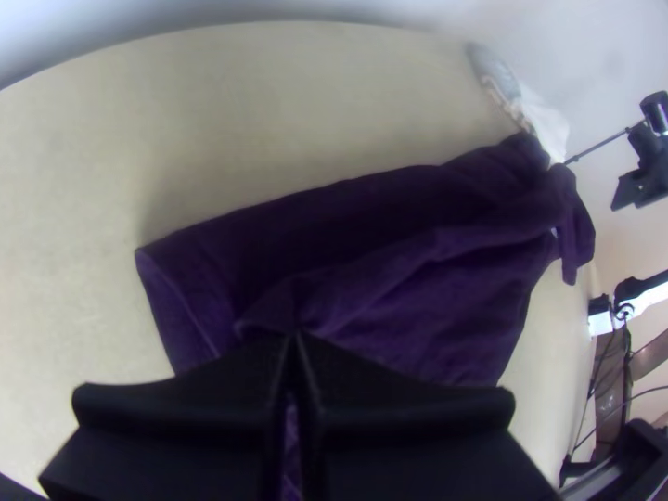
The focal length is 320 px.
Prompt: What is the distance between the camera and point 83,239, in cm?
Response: 12.0 cm from the camera.

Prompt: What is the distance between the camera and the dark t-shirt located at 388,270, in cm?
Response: 17.9 cm from the camera.

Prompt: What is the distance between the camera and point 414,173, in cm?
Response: 23.9 cm from the camera.

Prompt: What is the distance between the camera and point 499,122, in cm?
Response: 48.3 cm from the camera.

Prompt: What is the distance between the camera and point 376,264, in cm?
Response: 17.7 cm from the camera.

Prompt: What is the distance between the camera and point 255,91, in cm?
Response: 20.5 cm from the camera.

